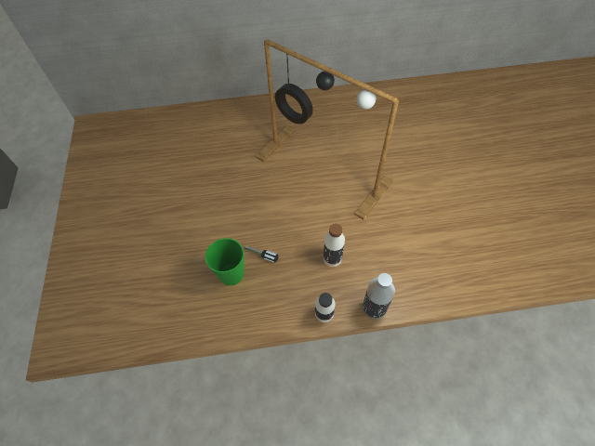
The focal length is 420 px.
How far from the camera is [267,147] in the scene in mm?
1291

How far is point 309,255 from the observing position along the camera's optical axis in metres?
1.10

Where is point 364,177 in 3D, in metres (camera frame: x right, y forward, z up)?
(0.197, 1.236, 0.132)

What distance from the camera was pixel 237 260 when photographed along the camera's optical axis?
107.5 centimetres

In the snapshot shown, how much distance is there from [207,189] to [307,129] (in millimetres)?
371

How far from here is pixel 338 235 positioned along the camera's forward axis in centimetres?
97.2

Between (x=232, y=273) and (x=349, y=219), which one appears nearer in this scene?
(x=232, y=273)

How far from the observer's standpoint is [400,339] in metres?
1.76

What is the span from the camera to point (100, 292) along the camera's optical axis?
1.06 m

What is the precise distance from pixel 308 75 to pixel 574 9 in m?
0.85

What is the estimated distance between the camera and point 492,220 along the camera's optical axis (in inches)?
45.27

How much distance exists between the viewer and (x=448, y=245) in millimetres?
1112

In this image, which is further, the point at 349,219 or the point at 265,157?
the point at 265,157

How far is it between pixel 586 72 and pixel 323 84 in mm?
1075

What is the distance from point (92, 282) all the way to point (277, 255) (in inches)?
18.78

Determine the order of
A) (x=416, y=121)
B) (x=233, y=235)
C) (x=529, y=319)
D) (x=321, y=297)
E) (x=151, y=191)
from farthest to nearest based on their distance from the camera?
(x=529, y=319), (x=416, y=121), (x=151, y=191), (x=233, y=235), (x=321, y=297)

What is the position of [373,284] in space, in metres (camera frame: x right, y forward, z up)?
(0.164, 0.913, -0.134)
